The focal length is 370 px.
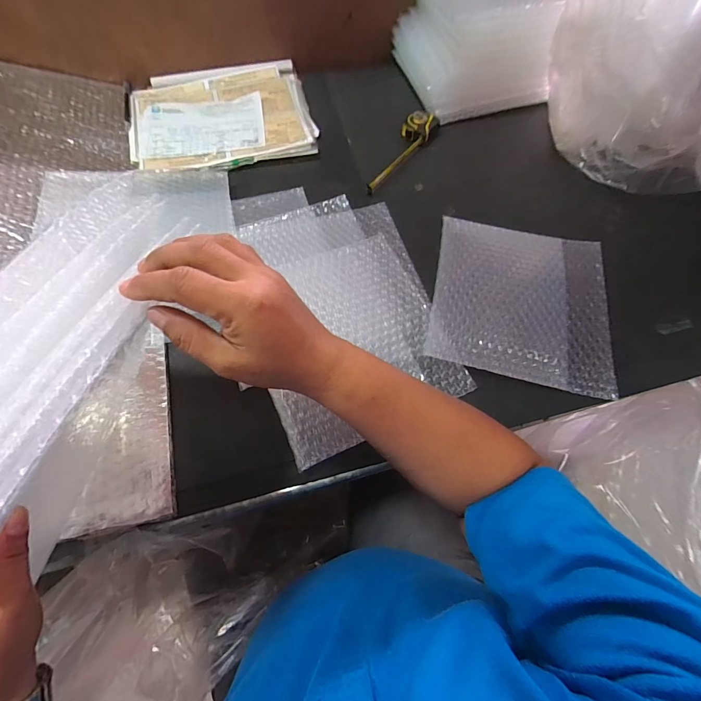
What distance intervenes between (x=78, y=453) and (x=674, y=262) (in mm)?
711

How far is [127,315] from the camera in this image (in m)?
0.206

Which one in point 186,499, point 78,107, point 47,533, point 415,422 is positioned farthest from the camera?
point 78,107

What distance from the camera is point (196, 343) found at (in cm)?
21.4

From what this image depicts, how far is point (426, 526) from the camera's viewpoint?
475 millimetres

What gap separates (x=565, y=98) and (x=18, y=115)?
0.880 meters

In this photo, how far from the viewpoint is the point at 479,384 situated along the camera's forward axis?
0.438 m

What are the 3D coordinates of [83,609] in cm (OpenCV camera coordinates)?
(-26.5, 25.7, 36.3)

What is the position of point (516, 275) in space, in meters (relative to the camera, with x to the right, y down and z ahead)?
(0.224, -0.101, 0.494)

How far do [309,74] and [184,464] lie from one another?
0.777m

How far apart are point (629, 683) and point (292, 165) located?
2.278 feet

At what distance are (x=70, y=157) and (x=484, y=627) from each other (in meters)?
0.792

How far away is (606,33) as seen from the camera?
49.0 cm

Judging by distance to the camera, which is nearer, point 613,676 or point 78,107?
point 613,676

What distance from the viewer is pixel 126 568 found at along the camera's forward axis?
372mm

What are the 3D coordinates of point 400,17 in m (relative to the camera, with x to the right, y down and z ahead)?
(0.100, -0.669, 0.737)

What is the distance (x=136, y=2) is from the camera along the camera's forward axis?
0.635m

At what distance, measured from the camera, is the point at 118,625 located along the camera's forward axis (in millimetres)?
395

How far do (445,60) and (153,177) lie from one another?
51.8cm

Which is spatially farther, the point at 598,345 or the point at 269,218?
the point at 269,218

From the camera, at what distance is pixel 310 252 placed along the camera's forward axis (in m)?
0.511

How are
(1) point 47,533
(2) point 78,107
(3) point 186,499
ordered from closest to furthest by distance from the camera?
(1) point 47,533 → (3) point 186,499 → (2) point 78,107

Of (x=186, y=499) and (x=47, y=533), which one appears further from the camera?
(x=186, y=499)
